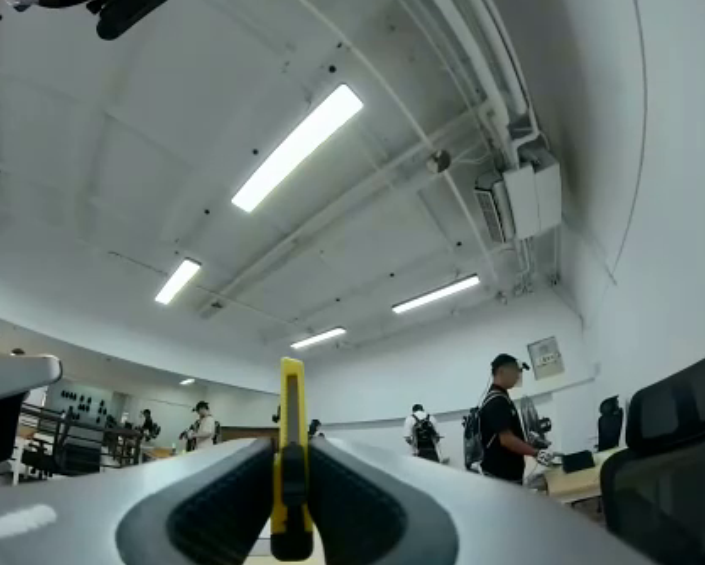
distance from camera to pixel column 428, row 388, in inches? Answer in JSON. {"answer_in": 182.3}
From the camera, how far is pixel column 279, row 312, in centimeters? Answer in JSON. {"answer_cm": 492.5}
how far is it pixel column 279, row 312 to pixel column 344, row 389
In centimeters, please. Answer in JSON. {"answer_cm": 237.9}
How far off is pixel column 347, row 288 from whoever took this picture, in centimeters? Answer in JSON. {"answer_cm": 440.0}
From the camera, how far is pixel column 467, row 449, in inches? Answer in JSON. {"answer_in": 65.6}
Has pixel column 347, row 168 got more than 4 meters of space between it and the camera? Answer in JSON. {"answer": false}
